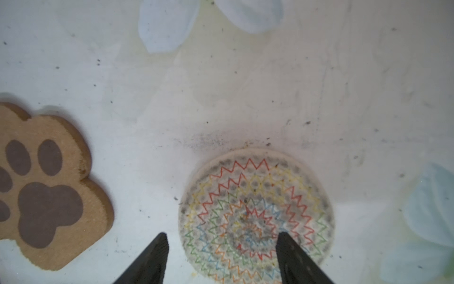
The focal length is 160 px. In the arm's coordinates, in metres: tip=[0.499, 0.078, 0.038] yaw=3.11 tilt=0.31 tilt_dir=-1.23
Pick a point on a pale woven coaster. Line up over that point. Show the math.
Pale woven coaster: pixel (257, 196)
Spot straight below the gripper: (223, 222)
Offset right in the image: about 0.022 m
Offset up in the image: about 0.020 m
Image right, in the arm's axes = (cos(yaw), sin(yaw)) = (cos(3.11), sin(3.11)) = (-1.000, 0.032)
Image up, in the arm's axes = (-sin(yaw), cos(yaw)) = (-0.032, -1.000)
Move = offset right * image right + offset up * image up = 0.022 * (-1.000, 0.032) + 0.020 * (-0.032, -1.000) = (-0.023, -0.019) m
Goal = tip + move = (0.499, 0.078) + (-0.023, -0.019) = (0.476, 0.059) m
Distance to move = sqrt((-0.023)^2 + (-0.019)^2) = 0.030 m
Lined up before moving (within 0.02 m)? 0.030 >= 0.02, so no
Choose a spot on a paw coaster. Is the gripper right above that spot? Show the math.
Paw coaster: pixel (49, 192)
Spot straight below the gripper: (223, 222)
Offset right in the image: about -0.133 m
Offset up in the image: about 0.017 m
Image right, in the arm's axes = (cos(yaw), sin(yaw)) = (cos(3.11), sin(3.11)) = (-1.000, 0.032)
Image up, in the arm's axes = (-sin(yaw), cos(yaw)) = (-0.032, -1.000)
Move = offset right * image right + offset up * image up = -0.133 * (-1.000, 0.032) + 0.017 * (-0.032, -1.000) = (0.132, -0.021) m
Goal = tip + move = (0.499, 0.078) + (0.132, -0.021) = (0.631, 0.057) m
Distance to move = sqrt(0.132^2 + (-0.021)^2) = 0.134 m
Lined up (within 0.02 m)? 0.134 >= 0.02, so no
